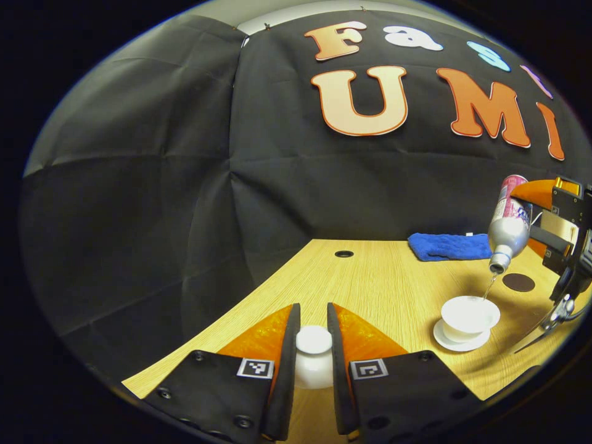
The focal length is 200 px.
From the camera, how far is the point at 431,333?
18.1 cm

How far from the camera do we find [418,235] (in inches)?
21.58

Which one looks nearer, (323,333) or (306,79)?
(323,333)

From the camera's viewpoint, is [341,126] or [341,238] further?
[341,238]

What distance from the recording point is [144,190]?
35.9 cm

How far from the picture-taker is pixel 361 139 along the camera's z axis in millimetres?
547

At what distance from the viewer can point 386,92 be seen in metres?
0.450

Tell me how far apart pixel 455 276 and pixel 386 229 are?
30.7 centimetres

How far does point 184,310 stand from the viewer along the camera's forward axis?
44.7 cm

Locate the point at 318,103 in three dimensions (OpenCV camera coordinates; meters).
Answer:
(0.070, -0.470, 0.565)

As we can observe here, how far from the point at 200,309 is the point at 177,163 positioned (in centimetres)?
48.9

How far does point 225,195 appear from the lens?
25.52 inches

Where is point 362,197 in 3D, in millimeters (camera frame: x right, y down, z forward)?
(211, -89, 596)

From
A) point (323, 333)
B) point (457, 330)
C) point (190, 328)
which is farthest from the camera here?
point (190, 328)

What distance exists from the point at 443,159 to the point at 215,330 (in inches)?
28.74

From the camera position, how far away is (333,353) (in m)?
0.075

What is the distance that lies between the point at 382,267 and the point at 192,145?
25.77 inches

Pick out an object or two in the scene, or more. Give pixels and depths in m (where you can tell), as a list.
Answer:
- white teacup lid [314, 347]: 0.085 m
- blue cloth [450, 246]: 0.426 m
- round dark coaster [518, 282]
- wooden table [372, 283]: 0.373 m
- silver water bottle [507, 235]
